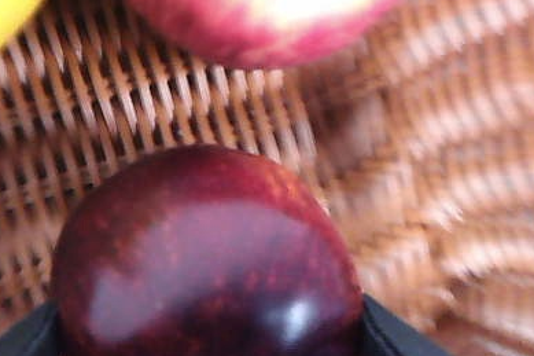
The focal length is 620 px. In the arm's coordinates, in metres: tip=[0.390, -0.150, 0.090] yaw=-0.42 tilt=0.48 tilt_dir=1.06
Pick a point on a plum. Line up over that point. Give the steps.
Plum: at (206, 311)
Where the gripper would land: (214, 316)
Offset right in the image: about -0.003 m
Offset up in the image: about 0.003 m
Image right, in the arm's axes = (cos(yaw), sin(yaw)) = (cos(-0.42), sin(-0.42)) = (0.913, -0.408)
Image up, in the arm's axes = (-sin(yaw), cos(yaw)) = (0.408, 0.913)
Move = offset right * image right + offset up * image up = -0.003 * (0.913, -0.408) + 0.003 * (0.408, 0.913) = (-0.002, 0.004) m
Target = tip + move = (0.390, -0.150) + (-0.002, 0.004) = (0.388, -0.146) m
Length of the move = sqrt((-0.002)^2 + 0.004^2) = 0.004 m
Lined up before moving (within 0.02 m)? 0.004 < 0.02, so yes
